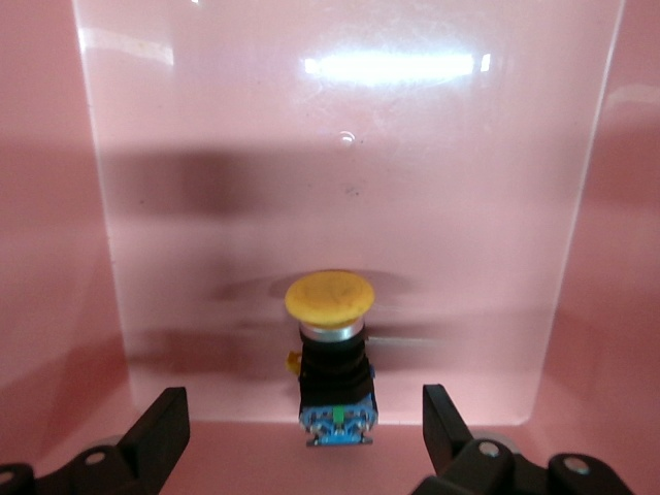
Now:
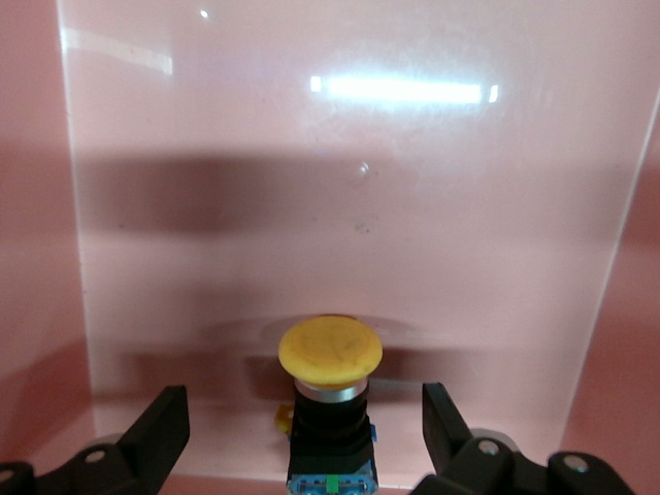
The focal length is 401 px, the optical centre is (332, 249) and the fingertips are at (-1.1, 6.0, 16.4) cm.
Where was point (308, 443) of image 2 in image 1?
[315, 379]
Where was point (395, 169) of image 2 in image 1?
[377, 137]
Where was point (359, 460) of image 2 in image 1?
[360, 392]
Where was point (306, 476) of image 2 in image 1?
[316, 408]
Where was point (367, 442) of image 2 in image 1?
[367, 378]
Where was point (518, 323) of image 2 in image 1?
[494, 278]
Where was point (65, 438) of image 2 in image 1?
[104, 410]
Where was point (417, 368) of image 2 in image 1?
[408, 325]
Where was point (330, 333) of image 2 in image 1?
[328, 284]
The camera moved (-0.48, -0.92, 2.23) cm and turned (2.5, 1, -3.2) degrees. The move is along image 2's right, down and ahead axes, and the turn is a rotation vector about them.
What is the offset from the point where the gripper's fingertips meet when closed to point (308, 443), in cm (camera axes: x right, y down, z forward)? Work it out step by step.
Match in image 1: (315, 379)
Lens distortion: small
Corrected for the turn = (315, 379) rotated by (-2.5, -1, 3.2) degrees = (300, 397)
Shift in y = 397 - 443 = -46 px
Pixels from centre = 397 - 249 = 148 px
Depth = (focal length · move down - pixels from centre · move ahead) / shift = (401 · (-0.92) - 148 · 2.23) / (-46) = (-368.92 - 330.04) / (-46) = -698.96 / (-46) = 15.2 cm
Right of the camera = (x - centre x) · depth / focal length = (308 - 332) · 15.2 / 401 = -0.9 cm
Down from the camera = (y - centre y) · depth / focal length = (443 - 249) · 15.2 / 401 = 7.4 cm
From the fingertips = (right, down, depth) - fingertips = (-0.9, 7.4, 15.2) - (-1.1, 6.0, 16.4) = (0.2, 1.4, -1.2) cm
Between the fingers? maybe
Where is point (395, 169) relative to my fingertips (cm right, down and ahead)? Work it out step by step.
Match in image 1: (377, 137)
Lens distortion: small
Corrected for the turn = (377, 137) rotated by (-2.5, -1, 3.2) degrees = (375, 158)
Shift in x = 375 - 395 = -20 px
Pixels from centre = 375 - 332 = 43 px
Depth = (focal length · move right - pixels from centre · move ahead) / shift = (401 · (-0.48) - 43 · 2.23) / (-20) = (-192.48 - 95.89) / (-20) = -288.37 / (-20) = 14.4 cm
Right of the camera = (x - centre x) · depth / focal length = (395 - 332) · 14.4 / 401 = 2.3 cm
Down from the camera = (y - centre y) · depth / focal length = (169 - 249) · 14.4 / 401 = -2.9 cm
From the fingertips = (right, down, depth) - fingertips = (2.3, -2.9, 14.4) - (-1.1, 6.0, 16.4) = (3.4, -8.9, -2.0) cm
Between the fingers? no
